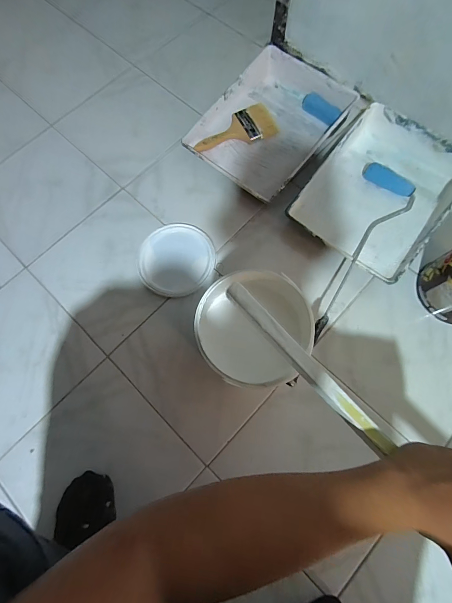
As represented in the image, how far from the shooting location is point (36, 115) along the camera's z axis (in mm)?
862

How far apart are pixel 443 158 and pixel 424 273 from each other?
29.4cm

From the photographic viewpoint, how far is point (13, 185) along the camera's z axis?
79.0 centimetres

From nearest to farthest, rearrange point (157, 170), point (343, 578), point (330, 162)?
point (343, 578)
point (330, 162)
point (157, 170)

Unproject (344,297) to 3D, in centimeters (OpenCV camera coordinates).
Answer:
(26.4, -1.0, 65.7)

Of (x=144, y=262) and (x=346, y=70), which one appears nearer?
(x=144, y=262)

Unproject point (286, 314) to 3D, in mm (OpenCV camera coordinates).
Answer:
(103, 23, 509)

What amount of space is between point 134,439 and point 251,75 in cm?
96.1

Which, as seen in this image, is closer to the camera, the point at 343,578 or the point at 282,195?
the point at 343,578

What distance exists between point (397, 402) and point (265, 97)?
2.754ft

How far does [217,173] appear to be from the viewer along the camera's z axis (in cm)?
75.2

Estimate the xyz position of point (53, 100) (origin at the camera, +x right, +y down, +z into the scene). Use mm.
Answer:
(-506, -592, 869)

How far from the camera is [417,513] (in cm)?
27.9

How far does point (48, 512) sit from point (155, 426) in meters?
0.240

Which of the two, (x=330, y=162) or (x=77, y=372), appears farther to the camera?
(x=330, y=162)

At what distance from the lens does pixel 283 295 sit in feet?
1.665

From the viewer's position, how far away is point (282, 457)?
1.878 ft

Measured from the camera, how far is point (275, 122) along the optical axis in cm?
77.7

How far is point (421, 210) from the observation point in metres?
0.691

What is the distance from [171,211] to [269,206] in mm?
246

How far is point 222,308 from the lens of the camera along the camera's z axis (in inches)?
20.62

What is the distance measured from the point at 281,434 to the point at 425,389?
318mm

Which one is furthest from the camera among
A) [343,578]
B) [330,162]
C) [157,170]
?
[157,170]
